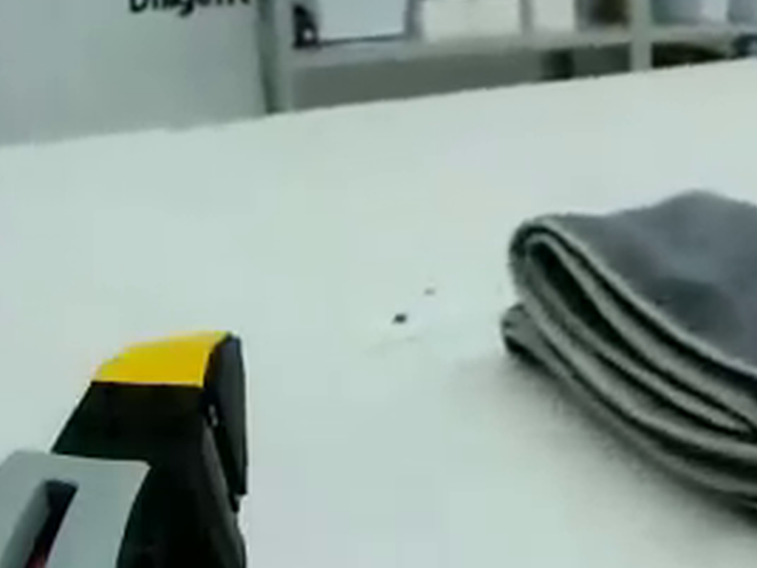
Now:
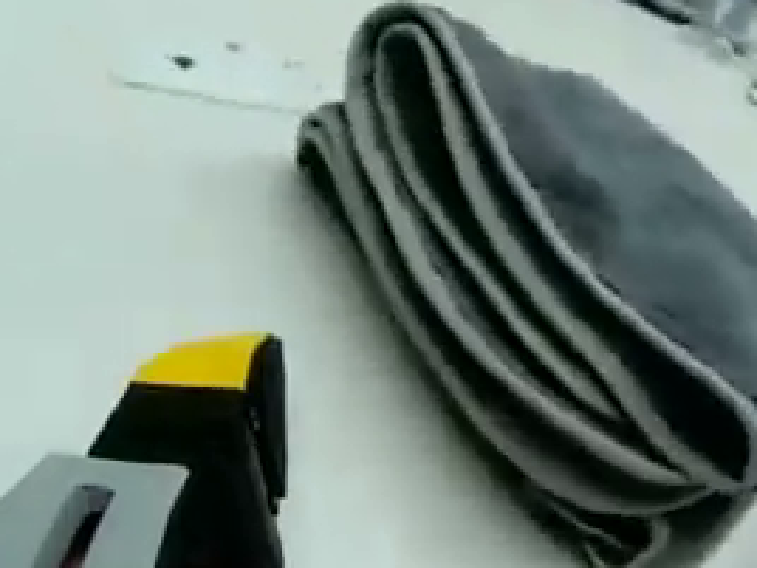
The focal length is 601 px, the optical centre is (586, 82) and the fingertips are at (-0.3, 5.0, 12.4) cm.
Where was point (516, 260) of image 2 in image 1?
[661, 357]
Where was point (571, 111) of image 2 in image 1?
[677, 231]
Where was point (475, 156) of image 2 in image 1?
[614, 302]
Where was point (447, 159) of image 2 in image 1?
[596, 312]
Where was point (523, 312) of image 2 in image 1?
[675, 386]
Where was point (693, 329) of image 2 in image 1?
out of view
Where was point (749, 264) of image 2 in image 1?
out of view
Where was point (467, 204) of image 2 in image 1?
[619, 335]
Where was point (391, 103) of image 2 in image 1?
[550, 289]
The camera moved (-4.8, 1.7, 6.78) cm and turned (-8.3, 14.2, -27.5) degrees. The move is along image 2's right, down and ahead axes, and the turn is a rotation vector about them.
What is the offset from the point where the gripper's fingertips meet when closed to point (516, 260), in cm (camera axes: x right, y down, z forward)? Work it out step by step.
In image 1: (661, 357)
Lens distortion: significant, but it mostly cancels in the depth
Without the rotation = (661, 357) rotated by (8.3, -14.2, 27.5) degrees = (405, 234)
Parallax in x = 405 - 516 = -111 px
Pixels from centre = 405 - 586 = -181 px
Depth = (focal length · move right - pixels from centre · move ahead) / parallax = (601 · (-4.8) - (-181) · 6.78) / (-111) = (-2884.8 - (-1227.18)) / (-111) = -1657.62 / (-111) = 14.9 cm
Right of the camera ≈ -1.8 cm
Down from the camera ≈ 4.6 cm
From the fingertips = (right, down, depth) - fingertips = (-1.8, 4.6, 14.9) - (-0.3, 5.0, 12.4) = (-1.5, -0.4, 2.5) cm
Between the fingers? no
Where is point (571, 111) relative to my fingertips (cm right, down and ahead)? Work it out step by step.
In image 1: (677, 231)
Lens distortion: small
Without the rotation = (677, 231) rotated by (8.3, -14.2, 27.5) degrees = (475, 134)
Parallax in x = 475 - 571 = -96 px
Pixels from centre = 475 - 586 = -111 px
Depth = (focal length · move right - pixels from centre · move ahead) / parallax = (601 · (-4.8) - (-111) · 6.78) / (-96) = (-2884.8 - (-752.58)) / (-96) = -2132.22 / (-96) = 22.2 cm
Right of the camera = (x - centre x) · depth / focal length = (571 - 586) · 22.2 / 601 = -0.6 cm
Down from the camera = (y - centre y) · depth / focal length = (111 - 82) · 22.2 / 601 = 1.1 cm
From the fingertips = (right, down, depth) - fingertips = (-0.6, 1.1, 22.2) - (-0.3, 5.0, 12.4) = (-0.3, -3.9, 9.8) cm
Between the fingers? no
